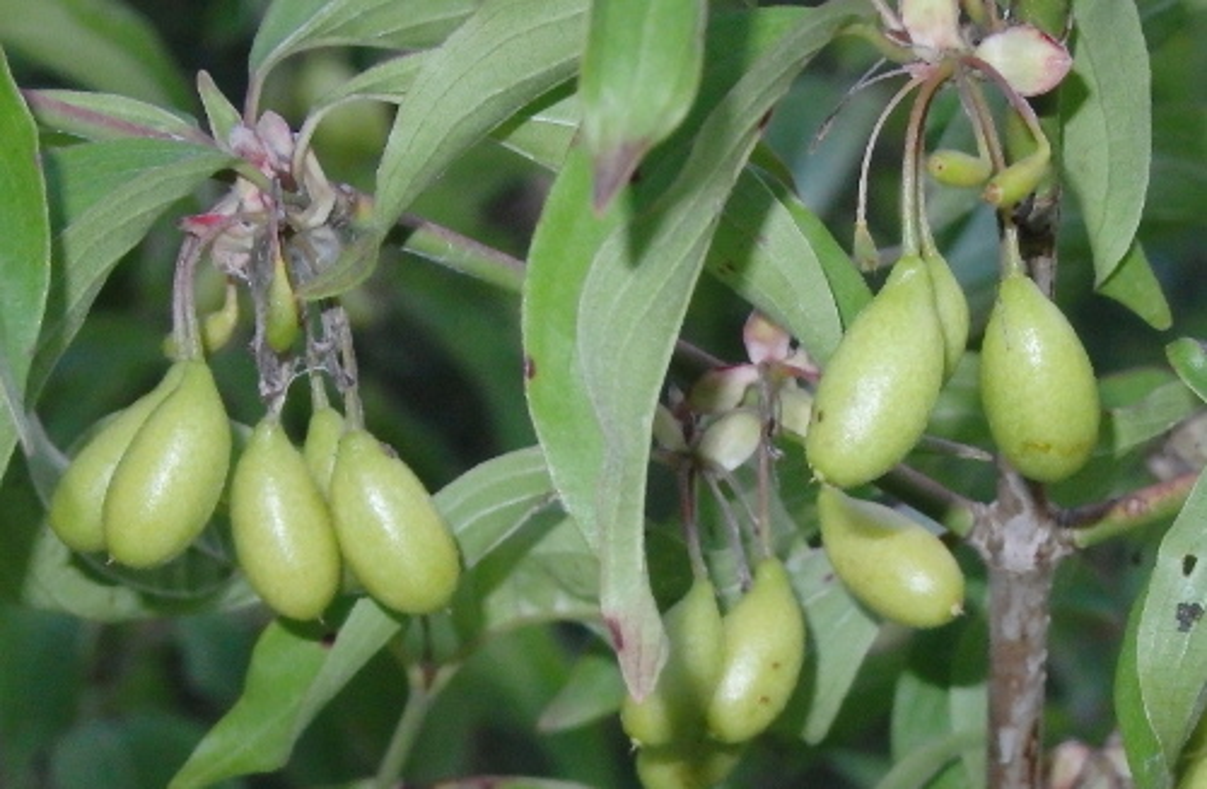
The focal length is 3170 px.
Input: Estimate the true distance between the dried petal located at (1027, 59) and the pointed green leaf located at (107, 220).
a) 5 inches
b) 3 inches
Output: b) 3 inches
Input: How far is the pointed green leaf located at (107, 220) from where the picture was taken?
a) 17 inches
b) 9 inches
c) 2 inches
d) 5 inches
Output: b) 9 inches
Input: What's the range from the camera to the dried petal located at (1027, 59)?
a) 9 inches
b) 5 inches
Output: a) 9 inches
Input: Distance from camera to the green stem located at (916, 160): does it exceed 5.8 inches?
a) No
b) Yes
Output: b) Yes
